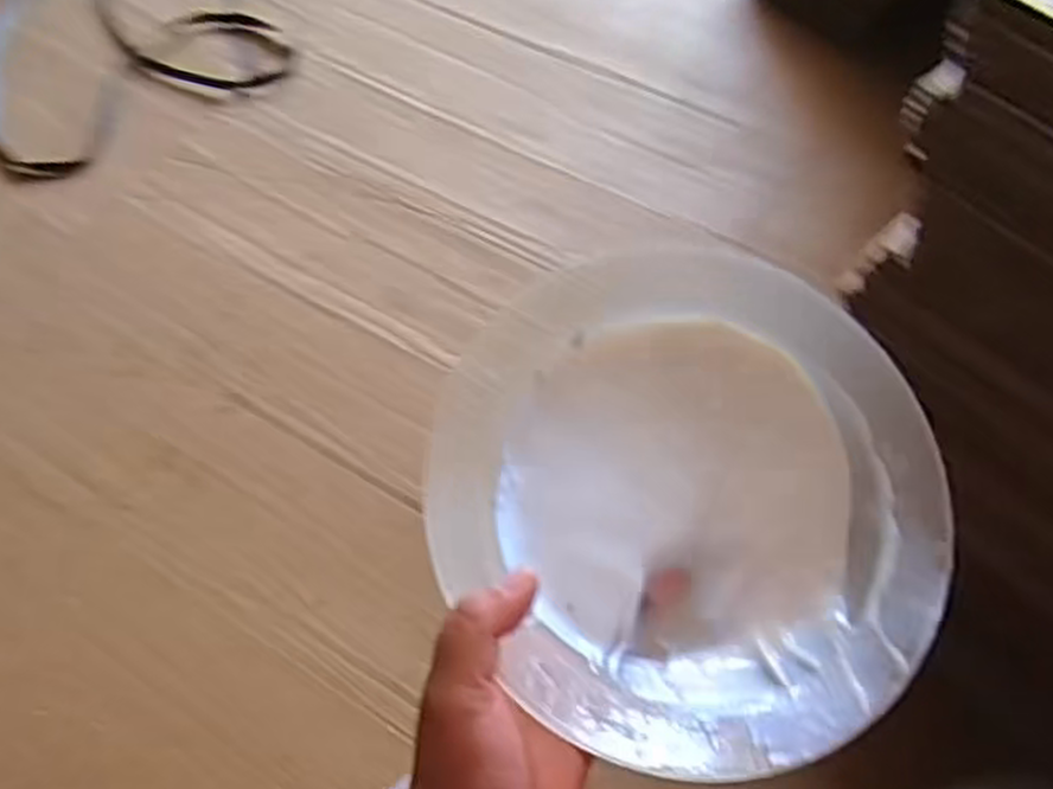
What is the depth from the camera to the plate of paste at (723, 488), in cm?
39.6
